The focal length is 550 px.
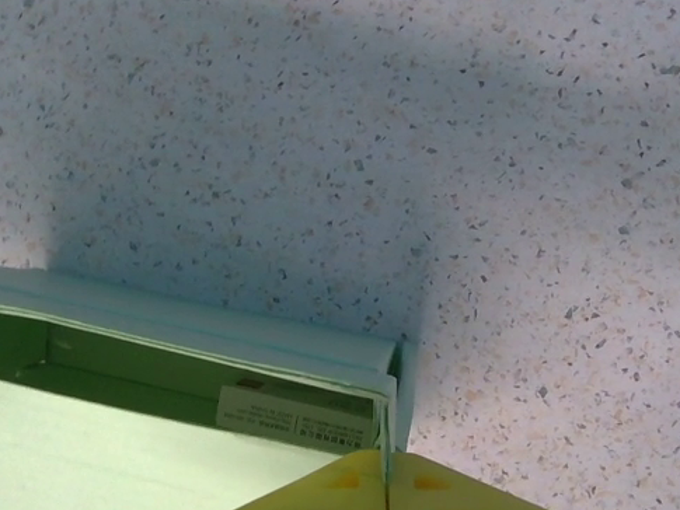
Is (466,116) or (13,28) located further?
(13,28)

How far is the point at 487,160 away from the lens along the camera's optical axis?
20.7 cm

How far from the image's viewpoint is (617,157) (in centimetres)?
19.8

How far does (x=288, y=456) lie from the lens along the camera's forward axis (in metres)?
0.109

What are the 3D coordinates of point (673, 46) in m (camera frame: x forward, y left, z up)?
(0.195, -0.123, 0.077)

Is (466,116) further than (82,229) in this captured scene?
No

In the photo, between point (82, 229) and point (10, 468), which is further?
point (82, 229)

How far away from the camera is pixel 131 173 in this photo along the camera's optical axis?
23.1 cm

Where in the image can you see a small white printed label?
(297, 418)

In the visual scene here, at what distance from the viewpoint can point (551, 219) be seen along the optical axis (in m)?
0.202

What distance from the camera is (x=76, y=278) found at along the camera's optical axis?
0.749 feet

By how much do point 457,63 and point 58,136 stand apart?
0.165 m

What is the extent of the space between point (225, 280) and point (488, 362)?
109 mm

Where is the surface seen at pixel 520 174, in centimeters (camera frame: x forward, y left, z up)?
(20.4, -6.8, 3.0)

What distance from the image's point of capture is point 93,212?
0.234m

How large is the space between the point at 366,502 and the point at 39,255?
8.39 inches

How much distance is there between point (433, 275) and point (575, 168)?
66 millimetres

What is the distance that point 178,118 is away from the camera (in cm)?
22.8
